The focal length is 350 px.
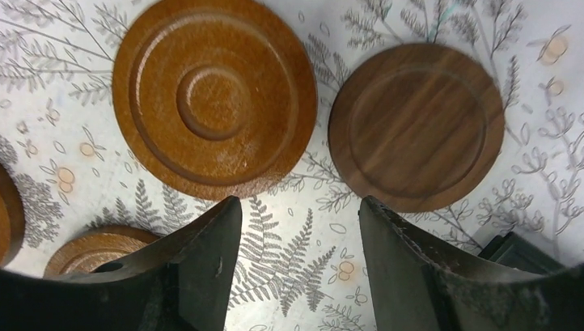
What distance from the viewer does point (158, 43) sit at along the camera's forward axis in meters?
0.18

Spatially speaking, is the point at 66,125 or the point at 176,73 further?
the point at 66,125

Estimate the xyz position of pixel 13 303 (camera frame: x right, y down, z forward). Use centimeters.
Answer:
(-3.0, 1.5, 3.9)

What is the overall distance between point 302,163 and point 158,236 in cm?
10.3

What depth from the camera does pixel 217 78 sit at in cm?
18.4

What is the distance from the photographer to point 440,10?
16.7cm

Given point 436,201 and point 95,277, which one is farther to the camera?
point 436,201

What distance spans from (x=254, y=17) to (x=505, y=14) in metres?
0.12

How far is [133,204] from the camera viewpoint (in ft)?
0.72

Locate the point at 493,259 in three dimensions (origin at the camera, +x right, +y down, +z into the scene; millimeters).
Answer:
(105, 49, 179)

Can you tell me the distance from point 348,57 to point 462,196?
96 millimetres

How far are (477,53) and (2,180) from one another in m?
0.28

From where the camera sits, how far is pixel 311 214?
206mm

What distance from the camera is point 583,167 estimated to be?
180 millimetres

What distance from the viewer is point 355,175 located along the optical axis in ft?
0.63

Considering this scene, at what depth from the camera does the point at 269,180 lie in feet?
0.62

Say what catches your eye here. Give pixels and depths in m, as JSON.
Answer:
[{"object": "dark coaster", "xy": [416, 125], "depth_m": 0.179}, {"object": "light coaster", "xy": [214, 96], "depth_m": 0.187}]
